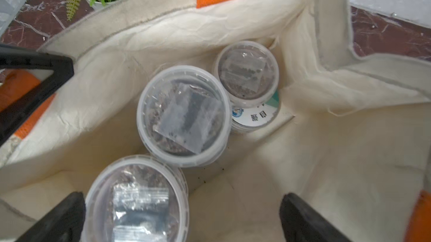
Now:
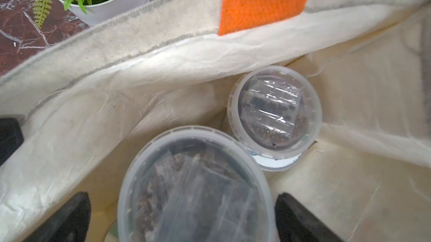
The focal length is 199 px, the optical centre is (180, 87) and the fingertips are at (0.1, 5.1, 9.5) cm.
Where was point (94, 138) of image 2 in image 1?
[115, 87]
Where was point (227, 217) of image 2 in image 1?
[203, 116]
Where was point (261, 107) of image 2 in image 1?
[236, 71]
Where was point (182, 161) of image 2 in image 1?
[177, 86]
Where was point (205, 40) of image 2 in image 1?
[189, 13]
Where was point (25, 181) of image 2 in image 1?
[71, 104]
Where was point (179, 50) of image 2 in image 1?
[173, 19]
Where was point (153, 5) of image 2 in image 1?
out of view
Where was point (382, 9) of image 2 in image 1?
out of view
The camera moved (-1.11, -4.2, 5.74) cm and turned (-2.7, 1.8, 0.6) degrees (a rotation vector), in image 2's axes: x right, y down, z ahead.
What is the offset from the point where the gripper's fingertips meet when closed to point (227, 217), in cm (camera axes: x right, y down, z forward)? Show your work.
Same point in image 1: (203, 116)
Lens distortion: small
With the camera's turn undone = (203, 116) rotated by (2.7, -1.8, -0.6) degrees = (197, 106)
Disparity in y = 106 − 217 = -111 px
Pixels from centre = 106 − 87 = 19 px
Depth = (focal length × move down − pixels from centre × move ahead) / disparity = (199 × (-4.2) − 19 × 5.74) / (-111) = (-835.8 − 109.06) / (-111) = -944.86 / (-111) = 8.5 cm
Right of the camera ≈ 2.0 cm
Down from the camera ≈ 5.2 cm
Offset = (right, down, depth) − fingertips = (2.0, 5.2, 8.5) − (0.1, 5.1, 9.5) = (1.9, 0.1, -1.0) cm
Would closing now pinch that exact spot? yes
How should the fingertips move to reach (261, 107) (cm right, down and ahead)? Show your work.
Same point in image 1: (236, 71)
Lens distortion: small
With the camera's turn undone = (236, 71) rotated by (2.7, -1.8, -0.6) degrees = (229, 61)
Disparity in y = 61 − 107 = -46 px
Pixels from centre = 61 − 87 = -26 px
Depth = (focal length × move down − pixels from centre × move ahead) / disparity = (199 × (-4.2) − (-26) × 5.74) / (-46) = (-835.8 − (-149.24)) / (-46) = -686.56 / (-46) = 14.9 cm
Right of the camera = (x − centre x) × depth / focal length = (261 − 180) × 14.9 / 199 = 6.1 cm
Down from the camera = (y − centre y) × depth / focal length = (107 − 87) × 14.9 / 199 = 1.5 cm
Offset = (right, down, depth) − fingertips = (6.1, 1.5, 14.9) − (0.1, 5.1, 9.5) = (6.0, -3.6, 5.4) cm
Would closing now pinch that exact spot? no
